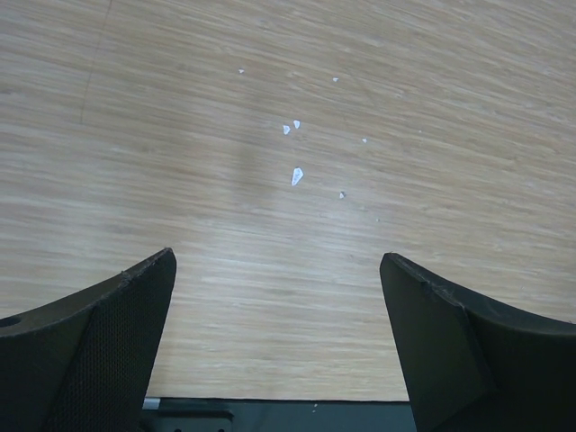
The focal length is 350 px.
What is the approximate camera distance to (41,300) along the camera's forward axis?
0.283m

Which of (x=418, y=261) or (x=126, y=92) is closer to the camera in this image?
(x=126, y=92)

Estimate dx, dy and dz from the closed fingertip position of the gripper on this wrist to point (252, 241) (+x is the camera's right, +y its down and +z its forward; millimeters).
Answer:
(-29, 3, 167)

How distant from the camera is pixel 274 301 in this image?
332mm

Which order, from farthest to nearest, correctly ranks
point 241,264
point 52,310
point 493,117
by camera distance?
1. point 493,117
2. point 241,264
3. point 52,310

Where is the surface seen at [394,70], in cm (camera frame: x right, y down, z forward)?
(9.5, -13.3, 31.6)

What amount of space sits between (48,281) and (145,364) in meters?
0.221

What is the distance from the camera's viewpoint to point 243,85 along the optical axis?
0.948ft

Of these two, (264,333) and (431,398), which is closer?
(431,398)

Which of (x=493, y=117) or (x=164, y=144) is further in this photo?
(x=493, y=117)

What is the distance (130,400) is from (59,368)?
4.0 cm

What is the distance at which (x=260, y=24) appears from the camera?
283mm

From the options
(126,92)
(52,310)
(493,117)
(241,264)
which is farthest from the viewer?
(493,117)

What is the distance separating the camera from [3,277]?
0.897 ft

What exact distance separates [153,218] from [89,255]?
0.059 meters

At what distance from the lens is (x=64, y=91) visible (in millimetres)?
260

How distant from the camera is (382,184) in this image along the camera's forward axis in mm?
334

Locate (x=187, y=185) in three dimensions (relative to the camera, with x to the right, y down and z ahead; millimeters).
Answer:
(-84, -27, 294)

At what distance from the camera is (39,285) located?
0.921 ft

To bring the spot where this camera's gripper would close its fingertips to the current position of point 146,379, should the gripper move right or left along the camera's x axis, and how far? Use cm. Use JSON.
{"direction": "left", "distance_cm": 4.4}

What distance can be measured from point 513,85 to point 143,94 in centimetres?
34.5

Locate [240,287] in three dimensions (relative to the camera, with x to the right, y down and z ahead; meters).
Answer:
(-0.044, 0.063, 0.321)

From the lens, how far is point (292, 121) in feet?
0.997

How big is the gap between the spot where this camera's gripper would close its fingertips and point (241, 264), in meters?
0.174

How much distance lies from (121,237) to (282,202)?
13.8 centimetres

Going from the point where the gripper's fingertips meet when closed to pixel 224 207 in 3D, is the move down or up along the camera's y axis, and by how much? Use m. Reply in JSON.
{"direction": "up", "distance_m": 0.027}
